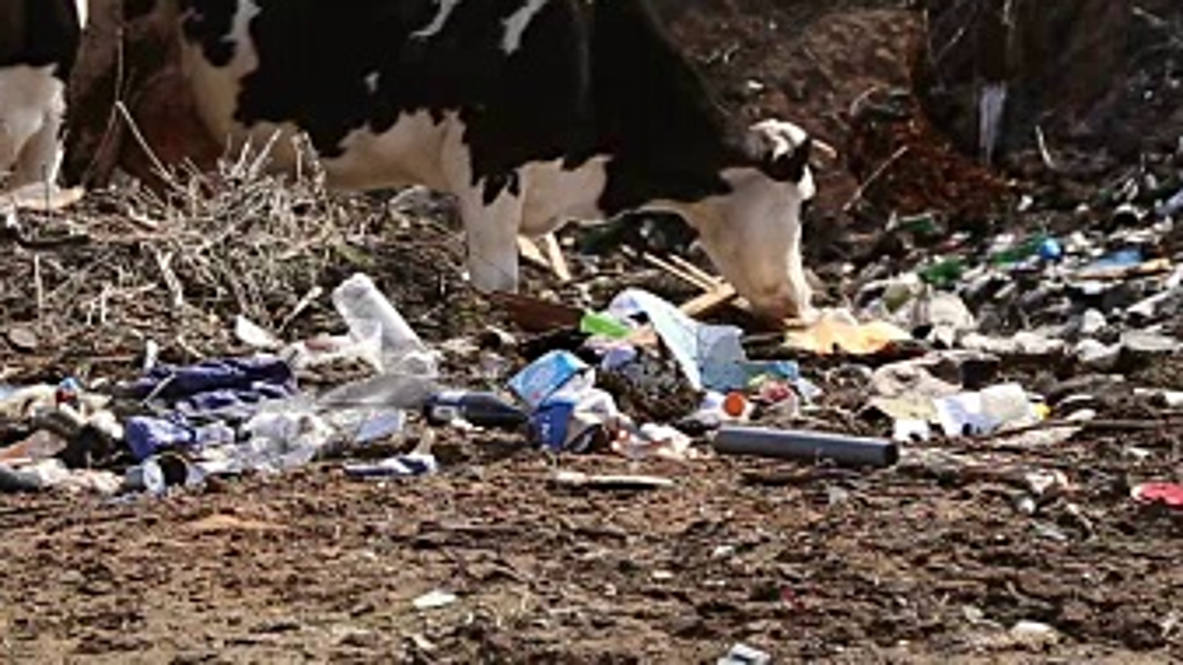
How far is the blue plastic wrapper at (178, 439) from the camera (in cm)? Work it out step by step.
Endpoints: (123, 440), (226, 424)
Physical size: about 30.2 cm
Apparent size = sqrt((226 - 123)^2 + (440 - 424)^2) = 104 px
Focal length: about 3170 px
Distance = focal length * physical size / apparent size = 3170 * 30.2 / 104 = 920.5 cm
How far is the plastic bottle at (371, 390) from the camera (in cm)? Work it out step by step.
Endpoints: (327, 392), (438, 392)
Physical size: about 34.0 cm
Apparent size = 438 - 327 = 111 px
Distance = focal length * physical size / apparent size = 3170 * 34.0 / 111 = 971.0 cm
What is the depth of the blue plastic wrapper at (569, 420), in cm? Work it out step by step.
Endpoints: (528, 418), (620, 418)
Physical size: about 27.1 cm
Apparent size = 620 - 528 = 92 px
Distance = focal length * physical size / apparent size = 3170 * 27.1 / 92 = 933.8 cm
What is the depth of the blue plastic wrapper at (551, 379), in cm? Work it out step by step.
Endpoints: (513, 396), (585, 361)
Physical size: about 24.8 cm
Apparent size = sqrt((585 - 513)^2 + (396 - 361)^2) = 80 px
Distance = focal length * physical size / apparent size = 3170 * 24.8 / 80 = 982.7 cm
